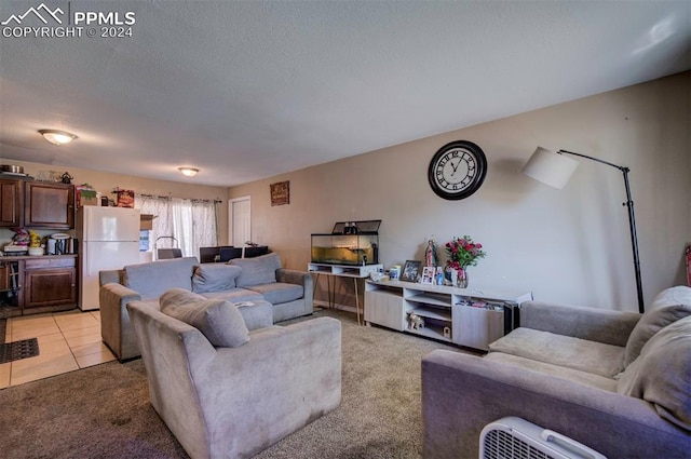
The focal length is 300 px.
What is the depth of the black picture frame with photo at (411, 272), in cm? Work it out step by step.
Edge pixels: (413, 260), (409, 281)
Actual size ≈ 25.8 cm
Apparent size = √((413 - 409)² + (281 - 260)²) = 21 px
Distance = focal length · actual size / apparent size = 300 · 25.8 / 21 = 368.6 cm
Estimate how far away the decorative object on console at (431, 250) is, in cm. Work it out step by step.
Edge pixels: (431, 238), (432, 266)
Actual size ≈ 31.6 cm
Apparent size = √((432 - 431)² + (266 - 238)²) = 28 px
Distance = focal length · actual size / apparent size = 300 · 31.6 / 28 = 338.6 cm
